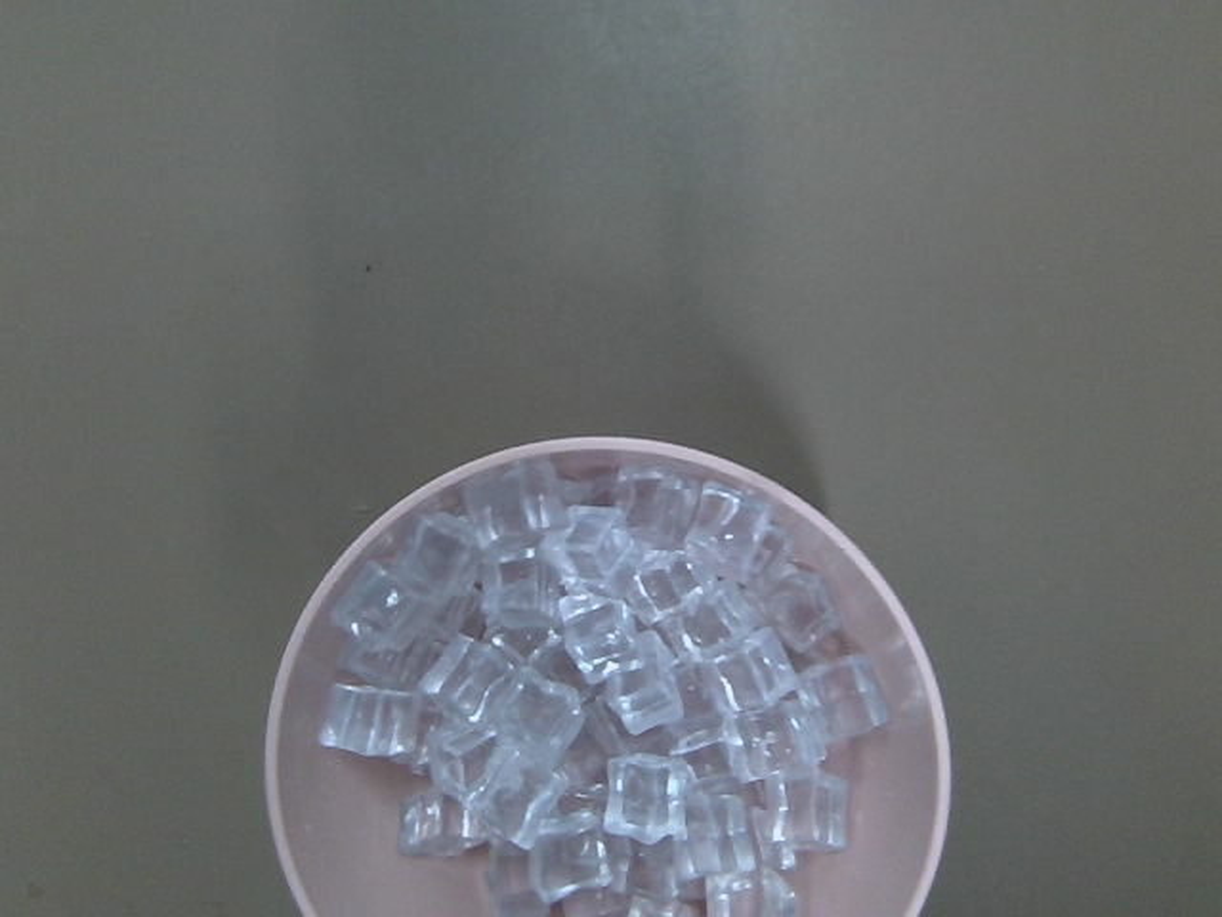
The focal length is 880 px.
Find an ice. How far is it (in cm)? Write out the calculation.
Location: (646, 784)
Edge pixels: (642, 841), (652, 755)
Span in the image = √((652 − 642)² + (841 − 755)²) = 87 px
Actual span ≈ 2.7 cm
Depth = focal length × actual span / span in the image = 880 × 2.7 / 87 = 27.3 cm
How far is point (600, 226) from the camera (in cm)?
33.8
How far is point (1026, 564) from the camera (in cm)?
34.2
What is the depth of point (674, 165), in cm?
33.5
